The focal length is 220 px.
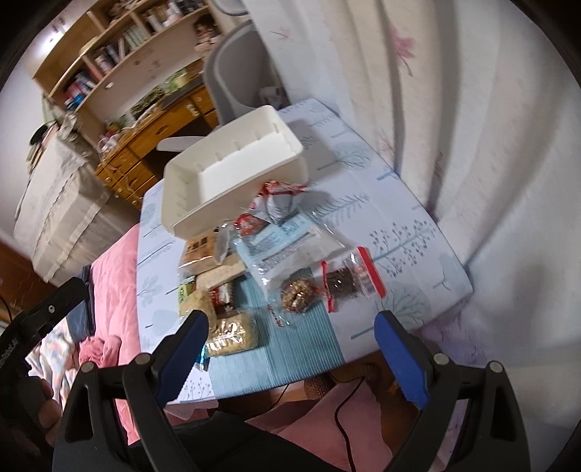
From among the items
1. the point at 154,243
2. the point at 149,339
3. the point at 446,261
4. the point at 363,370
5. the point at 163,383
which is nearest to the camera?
the point at 163,383

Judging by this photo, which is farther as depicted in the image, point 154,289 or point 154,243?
point 154,243

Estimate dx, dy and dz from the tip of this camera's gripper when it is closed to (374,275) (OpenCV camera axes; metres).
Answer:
(0.128, 0.003, 0.200)

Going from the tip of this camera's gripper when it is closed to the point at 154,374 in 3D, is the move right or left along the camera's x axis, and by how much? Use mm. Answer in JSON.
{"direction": "left", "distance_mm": 54}

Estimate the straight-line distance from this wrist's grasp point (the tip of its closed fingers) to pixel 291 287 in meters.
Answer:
0.20

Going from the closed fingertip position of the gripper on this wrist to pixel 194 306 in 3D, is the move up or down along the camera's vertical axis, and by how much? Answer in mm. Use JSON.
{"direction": "down", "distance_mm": 53}

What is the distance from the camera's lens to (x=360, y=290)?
32.7cm

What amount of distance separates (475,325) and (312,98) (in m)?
0.72

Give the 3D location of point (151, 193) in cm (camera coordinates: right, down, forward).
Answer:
(-47.9, -19.3, 63.6)

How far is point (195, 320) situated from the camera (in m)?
0.10

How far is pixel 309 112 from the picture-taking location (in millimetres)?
551

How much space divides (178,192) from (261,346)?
42.4 cm

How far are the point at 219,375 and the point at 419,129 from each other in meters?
0.49

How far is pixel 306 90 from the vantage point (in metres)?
0.56

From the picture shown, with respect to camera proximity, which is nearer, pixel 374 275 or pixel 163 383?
pixel 163 383

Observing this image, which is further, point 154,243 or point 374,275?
point 154,243

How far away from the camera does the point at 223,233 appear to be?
403 millimetres

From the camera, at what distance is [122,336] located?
60.1 centimetres

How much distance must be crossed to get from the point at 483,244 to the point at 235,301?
1.355ft

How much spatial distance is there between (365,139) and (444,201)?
0.23 m

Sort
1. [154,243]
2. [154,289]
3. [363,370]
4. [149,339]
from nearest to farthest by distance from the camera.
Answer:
[149,339] → [154,289] → [154,243] → [363,370]

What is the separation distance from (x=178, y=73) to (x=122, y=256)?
1349mm

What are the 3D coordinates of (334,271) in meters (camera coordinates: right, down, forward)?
(0.066, 0.033, 0.332)

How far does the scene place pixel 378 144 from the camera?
38.7 centimetres

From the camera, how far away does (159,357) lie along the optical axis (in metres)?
0.07

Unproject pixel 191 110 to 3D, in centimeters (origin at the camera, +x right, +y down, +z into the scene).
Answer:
(-56.8, -79.1, 99.1)

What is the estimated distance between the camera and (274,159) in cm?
49.9
